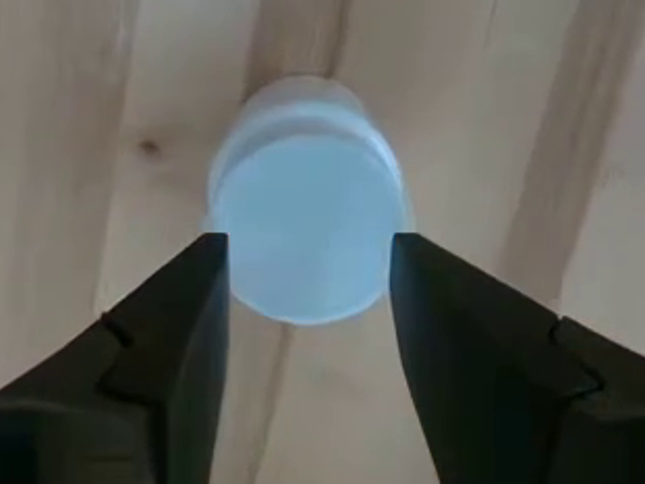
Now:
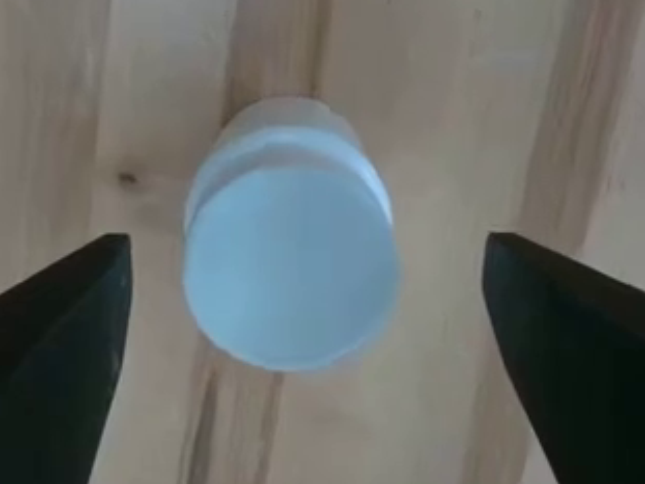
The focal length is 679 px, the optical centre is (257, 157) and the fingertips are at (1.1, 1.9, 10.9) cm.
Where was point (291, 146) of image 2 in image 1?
[314, 118]
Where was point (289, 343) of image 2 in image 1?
[305, 301]
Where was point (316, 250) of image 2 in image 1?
[333, 214]
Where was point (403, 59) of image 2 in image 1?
[420, 44]
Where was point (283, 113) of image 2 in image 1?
[302, 92]
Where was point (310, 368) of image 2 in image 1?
[319, 323]
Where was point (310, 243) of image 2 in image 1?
[328, 208]
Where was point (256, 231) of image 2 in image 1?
[277, 200]
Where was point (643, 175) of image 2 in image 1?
[642, 165]
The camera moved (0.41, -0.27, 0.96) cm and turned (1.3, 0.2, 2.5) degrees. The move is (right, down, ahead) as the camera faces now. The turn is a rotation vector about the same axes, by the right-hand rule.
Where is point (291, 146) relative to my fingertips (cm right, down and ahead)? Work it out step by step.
Same point in image 1: (314, 118)
Lens distortion: small
Corrected for the turn = (314, 118) rotated by (-1.3, -0.2, -2.5) degrees = (310, 131)
Shift in x = 310 − 291 = 19 px
Pixels from centre = 310 − 257 = 53 px
Depth = (focal length × move right − pixels from centre × move ahead) ÷ shift = (679 × 0.41 − 53 × 0.96) ÷ 19 = (278.39 − 50.88) ÷ 19 = 227.51 ÷ 19 = 12.0 cm
Right of the camera = (x − centre x) × depth ÷ focal length = (291 − 257) × 12.0 ÷ 679 = 0.6 cm
Down from the camera = (y − centre y) × depth ÷ focal length = (146 − 157) × 12.0 ÷ 679 = -0.2 cm
Offset = (right, down, depth) − fingertips = (0.6, -0.2, 12.0) − (1.1, 1.9, 10.9) = (-0.5, -2.1, 1.1) cm
Is that point where the fingertips would close? no
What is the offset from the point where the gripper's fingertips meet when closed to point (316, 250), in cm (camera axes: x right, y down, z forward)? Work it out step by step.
Same point in image 1: (333, 214)
Lens distortion: small
Corrected for the turn = (333, 214) rotated by (-1.3, -0.2, -2.5) degrees = (334, 226)
Shift in y = 226 − 250 = -24 px
Pixels from centre = 226 − 157 = 69 px
Depth = (focal length × move down − pixels from centre × move ahead) ÷ shift = (679 × (-0.27) − 69 × 0.96) ÷ (-24) = (-183.33 − 66.24) ÷ (-24) = -249.57 ÷ (-24) = 10.4 cm
Right of the camera = (x − centre x) × depth ÷ focal length = (316 − 257) × 10.4 ÷ 679 = 0.9 cm
Down from the camera = (y − centre y) × depth ÷ focal length = (250 − 157) × 10.4 ÷ 679 = 1.4 cm
Offset = (right, down, depth) − fingertips = (0.9, 1.4, 10.4) − (1.1, 1.9, 10.9) = (-0.2, -0.5, -0.5) cm
Is that point where the fingertips would close? yes
